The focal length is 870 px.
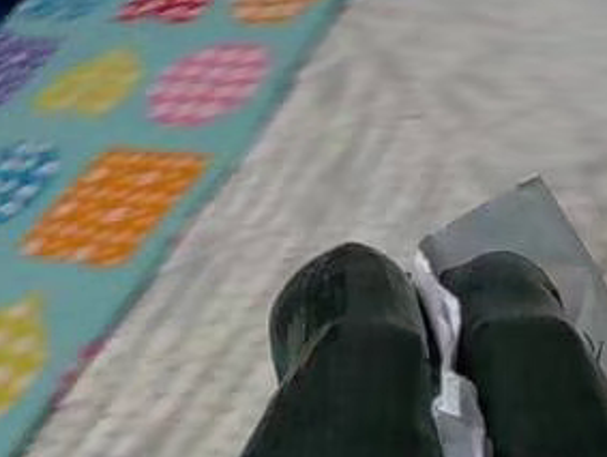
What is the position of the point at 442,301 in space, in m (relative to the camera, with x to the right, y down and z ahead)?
(0.015, 0.008, 0.091)

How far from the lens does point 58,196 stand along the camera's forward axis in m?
0.811

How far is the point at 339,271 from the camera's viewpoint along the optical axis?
3.62 inches

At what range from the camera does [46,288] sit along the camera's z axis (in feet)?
2.364

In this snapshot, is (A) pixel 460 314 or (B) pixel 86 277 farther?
(B) pixel 86 277

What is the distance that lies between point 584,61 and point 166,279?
37.7cm

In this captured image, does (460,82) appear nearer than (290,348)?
No

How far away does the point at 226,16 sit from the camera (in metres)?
0.946

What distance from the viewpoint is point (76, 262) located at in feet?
2.398

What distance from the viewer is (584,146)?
625mm

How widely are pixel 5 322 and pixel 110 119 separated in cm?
25.4

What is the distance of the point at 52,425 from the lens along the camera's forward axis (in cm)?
61.0

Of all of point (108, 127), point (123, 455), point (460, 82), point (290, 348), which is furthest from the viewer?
point (108, 127)

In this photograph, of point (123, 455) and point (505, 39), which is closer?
point (123, 455)

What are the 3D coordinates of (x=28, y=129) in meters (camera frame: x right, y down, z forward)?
(-0.282, -0.101, 0.915)

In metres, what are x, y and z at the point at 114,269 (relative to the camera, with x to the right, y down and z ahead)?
(-0.151, 0.033, 0.707)

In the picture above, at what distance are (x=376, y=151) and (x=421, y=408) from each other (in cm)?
64.6

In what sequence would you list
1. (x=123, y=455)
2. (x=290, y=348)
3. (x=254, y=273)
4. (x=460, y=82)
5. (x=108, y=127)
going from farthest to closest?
(x=108, y=127) → (x=460, y=82) → (x=254, y=273) → (x=123, y=455) → (x=290, y=348)

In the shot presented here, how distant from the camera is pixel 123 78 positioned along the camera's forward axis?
926mm

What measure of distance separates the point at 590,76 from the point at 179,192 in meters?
0.354

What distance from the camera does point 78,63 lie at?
3.216 ft

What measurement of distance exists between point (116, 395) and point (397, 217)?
23.6 cm

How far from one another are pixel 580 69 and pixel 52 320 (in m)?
0.463
